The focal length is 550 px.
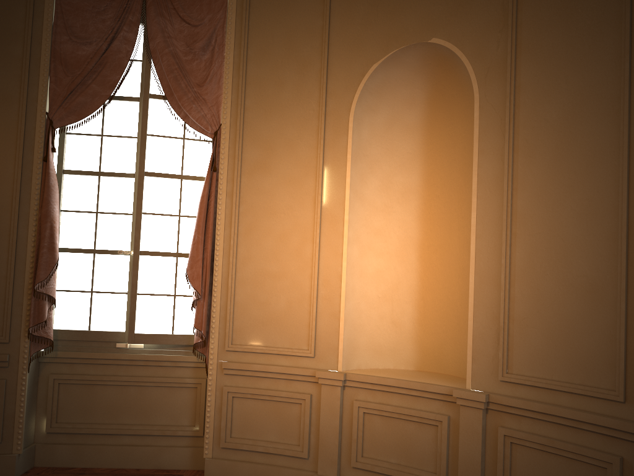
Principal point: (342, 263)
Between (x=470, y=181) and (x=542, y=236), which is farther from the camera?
(x=470, y=181)

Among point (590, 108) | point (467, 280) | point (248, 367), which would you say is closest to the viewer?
point (590, 108)

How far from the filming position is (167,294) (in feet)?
14.1

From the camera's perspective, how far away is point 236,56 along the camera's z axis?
13.9ft

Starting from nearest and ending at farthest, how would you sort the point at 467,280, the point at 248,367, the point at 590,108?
the point at 590,108 → the point at 467,280 → the point at 248,367

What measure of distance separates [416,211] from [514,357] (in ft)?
4.60

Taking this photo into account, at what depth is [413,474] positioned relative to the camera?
3500 mm

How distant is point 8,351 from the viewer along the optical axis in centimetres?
399

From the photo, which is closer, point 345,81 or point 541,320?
point 541,320

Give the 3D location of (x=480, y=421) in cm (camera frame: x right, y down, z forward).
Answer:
(81, 93, 321)

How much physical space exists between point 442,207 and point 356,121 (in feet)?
2.91

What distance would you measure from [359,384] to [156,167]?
2.31 m

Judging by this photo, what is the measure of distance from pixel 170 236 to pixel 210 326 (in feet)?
2.62

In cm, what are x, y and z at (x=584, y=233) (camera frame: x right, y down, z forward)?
(127, -15, 288)

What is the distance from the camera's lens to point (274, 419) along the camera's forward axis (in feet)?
13.1

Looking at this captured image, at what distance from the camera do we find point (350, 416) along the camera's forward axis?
149 inches

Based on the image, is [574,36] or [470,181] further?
[470,181]

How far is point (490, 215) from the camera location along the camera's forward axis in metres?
3.31

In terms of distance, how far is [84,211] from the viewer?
4.36 meters

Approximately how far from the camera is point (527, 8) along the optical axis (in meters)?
3.23

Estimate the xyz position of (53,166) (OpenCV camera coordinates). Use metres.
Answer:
(-2.15, -0.72, 4.10)

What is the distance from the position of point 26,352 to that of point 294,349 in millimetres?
1965

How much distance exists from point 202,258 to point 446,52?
2.27m
